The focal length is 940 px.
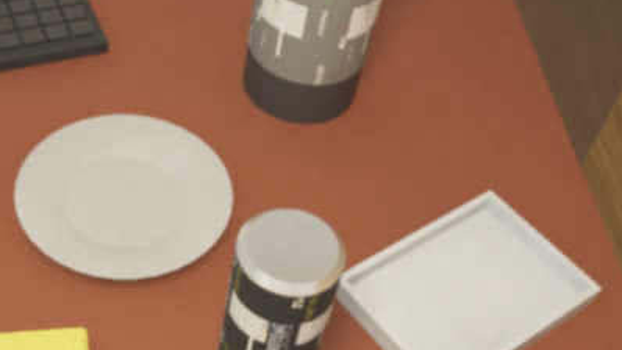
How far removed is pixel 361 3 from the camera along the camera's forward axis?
63.1 cm

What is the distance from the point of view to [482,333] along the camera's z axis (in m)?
0.597

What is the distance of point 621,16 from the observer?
2293 millimetres

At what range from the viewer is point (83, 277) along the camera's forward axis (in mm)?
577

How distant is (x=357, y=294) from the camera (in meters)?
0.586

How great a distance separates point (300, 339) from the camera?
46.6 centimetres

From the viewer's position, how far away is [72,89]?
2.255ft
